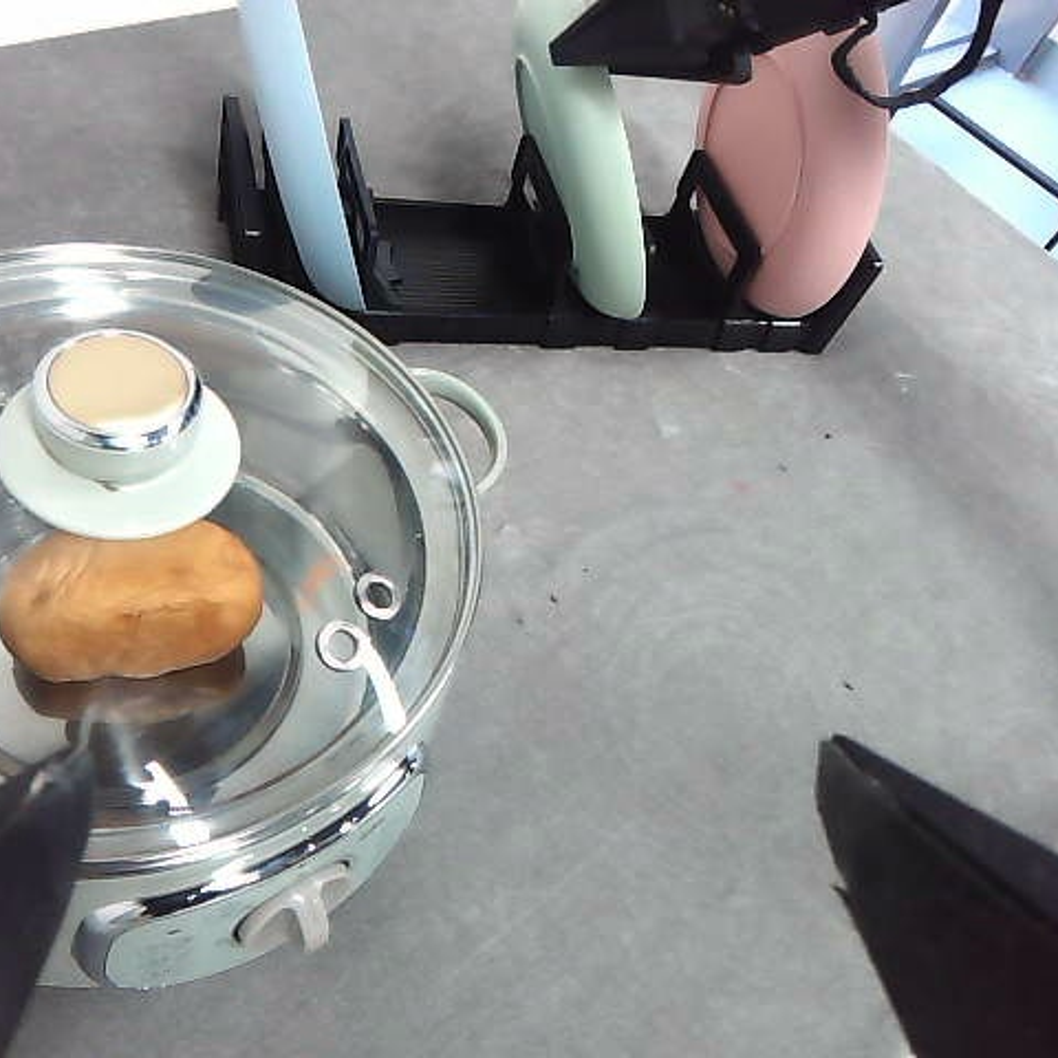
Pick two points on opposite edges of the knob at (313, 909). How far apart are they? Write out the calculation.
Real size: about 3.7 cm
Edge pixels: (252, 948), (353, 885)
Size in pixels = sqrt((353 - 252)^2 + (948 - 885)^2) = 119 px
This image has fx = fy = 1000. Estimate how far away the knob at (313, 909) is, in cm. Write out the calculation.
Depth = focal length * real size / size in pixels = 1000 * 3.7 / 119 = 31.1 cm
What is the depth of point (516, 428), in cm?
59.9
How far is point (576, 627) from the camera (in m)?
0.52
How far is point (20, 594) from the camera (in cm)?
36.2
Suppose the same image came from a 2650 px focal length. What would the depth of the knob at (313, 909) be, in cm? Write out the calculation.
Depth = focal length * real size / size in pixels = 2650 * 3.7 / 119 = 82.4 cm
